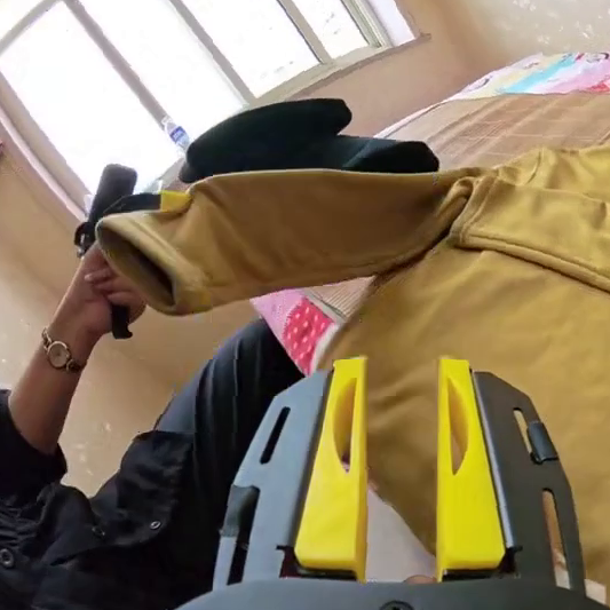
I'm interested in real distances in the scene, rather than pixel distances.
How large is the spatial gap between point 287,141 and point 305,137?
0.04m

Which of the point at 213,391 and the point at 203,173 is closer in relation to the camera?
the point at 213,391

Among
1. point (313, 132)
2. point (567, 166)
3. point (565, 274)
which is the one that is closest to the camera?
point (565, 274)

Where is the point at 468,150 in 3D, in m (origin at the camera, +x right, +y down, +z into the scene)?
(0.314, -0.336, 0.581)

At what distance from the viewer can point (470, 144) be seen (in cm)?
59.7

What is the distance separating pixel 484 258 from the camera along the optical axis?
30.0 centimetres

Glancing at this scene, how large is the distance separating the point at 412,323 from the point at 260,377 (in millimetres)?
267

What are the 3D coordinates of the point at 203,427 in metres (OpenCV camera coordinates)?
(-0.153, 0.167, 0.440)

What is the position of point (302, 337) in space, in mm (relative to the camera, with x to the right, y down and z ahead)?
(-3, 42, 429)

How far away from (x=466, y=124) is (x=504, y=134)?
19.0 centimetres

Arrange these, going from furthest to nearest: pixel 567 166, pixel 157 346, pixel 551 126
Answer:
pixel 157 346 > pixel 551 126 > pixel 567 166

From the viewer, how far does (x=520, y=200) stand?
1.070 ft

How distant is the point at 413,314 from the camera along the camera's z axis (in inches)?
12.27

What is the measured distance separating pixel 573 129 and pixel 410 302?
1.681 feet

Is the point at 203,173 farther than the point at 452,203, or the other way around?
the point at 203,173

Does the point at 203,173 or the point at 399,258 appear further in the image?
the point at 203,173

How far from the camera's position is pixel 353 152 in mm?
561

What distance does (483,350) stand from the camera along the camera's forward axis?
0.24 meters

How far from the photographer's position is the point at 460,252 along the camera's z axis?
0.34 meters

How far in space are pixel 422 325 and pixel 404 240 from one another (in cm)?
12.9

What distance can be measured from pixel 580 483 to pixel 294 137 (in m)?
0.77

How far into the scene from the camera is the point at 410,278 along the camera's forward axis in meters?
0.35

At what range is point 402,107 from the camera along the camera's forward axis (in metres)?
1.56
